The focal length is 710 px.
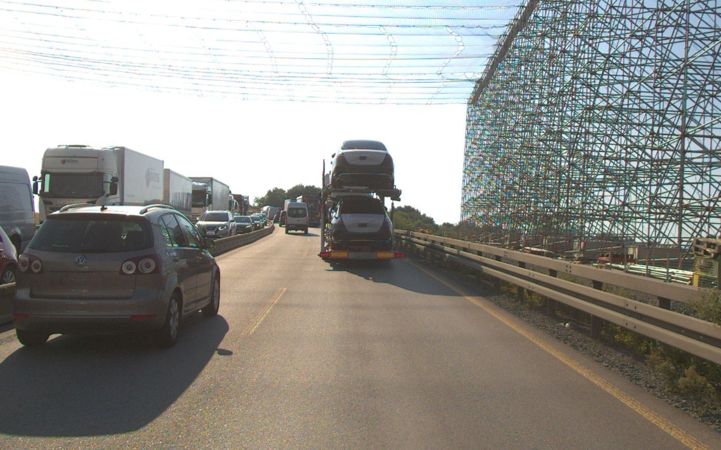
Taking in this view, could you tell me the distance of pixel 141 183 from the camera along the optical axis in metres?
30.7

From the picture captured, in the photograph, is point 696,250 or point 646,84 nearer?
point 696,250

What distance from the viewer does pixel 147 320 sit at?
23.6ft

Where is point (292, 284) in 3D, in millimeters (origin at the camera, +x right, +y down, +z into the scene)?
(-1506, 1263, 15803)

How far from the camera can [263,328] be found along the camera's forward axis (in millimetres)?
9558

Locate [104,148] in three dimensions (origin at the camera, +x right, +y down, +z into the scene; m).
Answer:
(-9.86, -2.82, 27.27)

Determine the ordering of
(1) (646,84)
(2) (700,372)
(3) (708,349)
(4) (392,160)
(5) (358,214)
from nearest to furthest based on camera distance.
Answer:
(3) (708,349)
(2) (700,372)
(5) (358,214)
(4) (392,160)
(1) (646,84)

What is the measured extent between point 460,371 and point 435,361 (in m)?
0.61

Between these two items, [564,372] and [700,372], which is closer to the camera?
[700,372]

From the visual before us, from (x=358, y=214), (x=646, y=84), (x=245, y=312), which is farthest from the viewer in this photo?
(x=646, y=84)

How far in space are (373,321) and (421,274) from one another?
846 cm

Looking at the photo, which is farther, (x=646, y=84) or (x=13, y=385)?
(x=646, y=84)

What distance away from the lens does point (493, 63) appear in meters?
65.0

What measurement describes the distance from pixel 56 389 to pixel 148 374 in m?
0.82

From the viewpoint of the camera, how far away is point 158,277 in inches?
291

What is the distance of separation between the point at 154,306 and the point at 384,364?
2.45 metres

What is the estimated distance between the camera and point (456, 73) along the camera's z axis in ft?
230

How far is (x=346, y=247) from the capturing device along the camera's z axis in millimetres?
22184

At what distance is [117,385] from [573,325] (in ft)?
21.1

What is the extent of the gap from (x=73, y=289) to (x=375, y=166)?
14.1 metres

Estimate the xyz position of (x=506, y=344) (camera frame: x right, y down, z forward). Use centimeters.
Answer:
(178, 138, 858)

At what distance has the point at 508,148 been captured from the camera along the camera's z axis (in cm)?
5154

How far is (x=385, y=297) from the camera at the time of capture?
1346 centimetres
